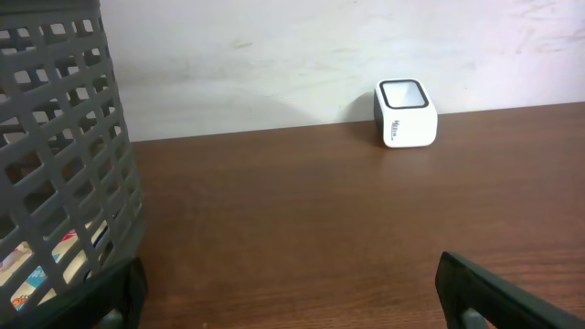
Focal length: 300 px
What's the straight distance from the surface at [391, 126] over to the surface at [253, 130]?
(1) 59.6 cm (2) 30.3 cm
2
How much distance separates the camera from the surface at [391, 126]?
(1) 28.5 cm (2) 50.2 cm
2
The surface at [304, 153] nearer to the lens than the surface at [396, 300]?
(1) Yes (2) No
2
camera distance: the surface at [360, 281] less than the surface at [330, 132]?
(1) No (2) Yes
2
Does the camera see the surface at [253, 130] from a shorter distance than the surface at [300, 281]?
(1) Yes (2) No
2
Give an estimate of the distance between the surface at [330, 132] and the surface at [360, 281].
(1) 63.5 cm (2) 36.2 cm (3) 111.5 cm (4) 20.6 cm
2
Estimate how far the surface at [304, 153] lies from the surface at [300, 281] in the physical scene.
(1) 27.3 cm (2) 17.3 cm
1
